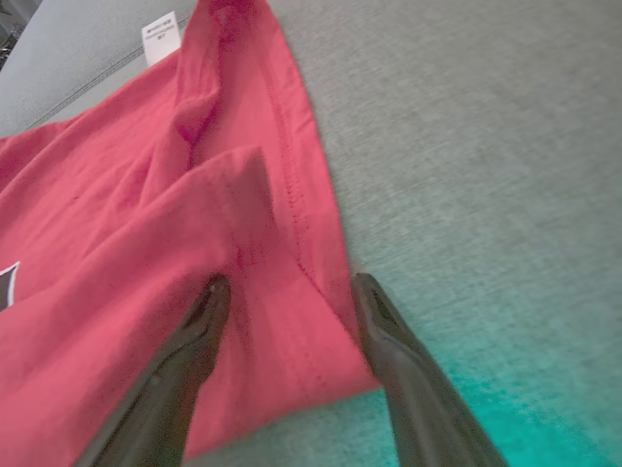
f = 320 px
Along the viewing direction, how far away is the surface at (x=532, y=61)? around 124 mm
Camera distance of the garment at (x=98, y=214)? around 146 mm
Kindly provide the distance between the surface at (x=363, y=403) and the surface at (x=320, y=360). around 16 mm
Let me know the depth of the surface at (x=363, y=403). around 84 mm
